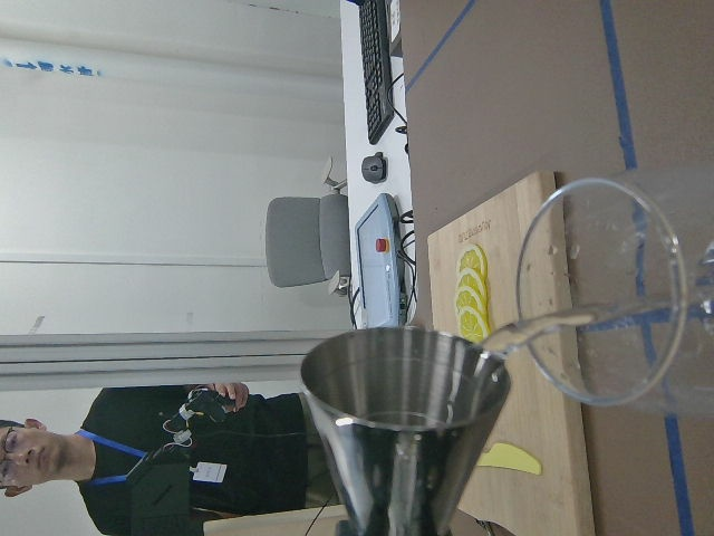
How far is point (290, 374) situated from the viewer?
651 mm

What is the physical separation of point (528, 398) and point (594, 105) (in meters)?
0.253

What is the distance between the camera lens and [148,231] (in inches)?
99.77

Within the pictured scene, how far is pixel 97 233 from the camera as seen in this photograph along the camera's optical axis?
8.107 feet

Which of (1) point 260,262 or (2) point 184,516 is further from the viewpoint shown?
(1) point 260,262

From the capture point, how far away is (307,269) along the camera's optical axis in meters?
2.290

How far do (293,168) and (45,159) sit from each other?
3.926 feet

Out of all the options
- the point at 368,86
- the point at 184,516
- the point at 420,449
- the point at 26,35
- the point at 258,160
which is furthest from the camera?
the point at 258,160

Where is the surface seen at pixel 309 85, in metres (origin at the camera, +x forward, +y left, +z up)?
(2.578, 0.238, 0.921)

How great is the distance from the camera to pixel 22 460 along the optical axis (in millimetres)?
1278

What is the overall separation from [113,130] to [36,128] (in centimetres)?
34.4

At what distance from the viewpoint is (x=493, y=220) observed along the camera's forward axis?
0.522 m

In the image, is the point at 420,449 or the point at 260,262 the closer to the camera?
the point at 420,449

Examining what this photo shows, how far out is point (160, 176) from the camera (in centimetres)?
259.9

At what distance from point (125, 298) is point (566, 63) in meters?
2.401

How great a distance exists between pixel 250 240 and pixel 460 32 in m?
2.138

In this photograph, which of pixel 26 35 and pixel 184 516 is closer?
pixel 184 516

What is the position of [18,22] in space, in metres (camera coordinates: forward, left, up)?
(2.189, 1.443, 1.055)

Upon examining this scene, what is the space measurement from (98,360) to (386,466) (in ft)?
1.744

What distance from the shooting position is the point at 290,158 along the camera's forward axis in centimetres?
280.1

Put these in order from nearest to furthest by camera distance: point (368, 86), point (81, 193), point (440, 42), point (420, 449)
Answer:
point (420, 449) < point (440, 42) < point (368, 86) < point (81, 193)

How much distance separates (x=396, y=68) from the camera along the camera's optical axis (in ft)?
3.683

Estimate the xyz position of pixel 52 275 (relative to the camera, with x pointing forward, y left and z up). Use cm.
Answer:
(239.4, 140.8, -2.0)
